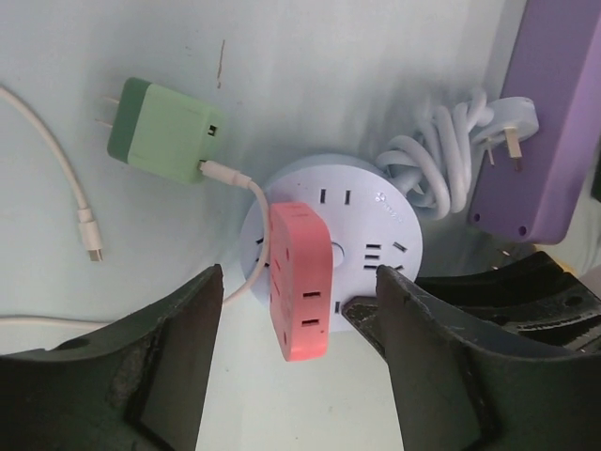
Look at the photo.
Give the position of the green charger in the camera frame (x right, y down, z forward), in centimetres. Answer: (-6.5, -3.8, 16.7)
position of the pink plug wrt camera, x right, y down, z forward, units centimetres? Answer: (-0.2, 1.2, 14.7)
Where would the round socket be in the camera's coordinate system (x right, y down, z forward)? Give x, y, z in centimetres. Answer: (3.4, -1.2, 18.4)
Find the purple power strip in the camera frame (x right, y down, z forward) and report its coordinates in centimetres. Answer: (14.1, -6.4, 20.6)
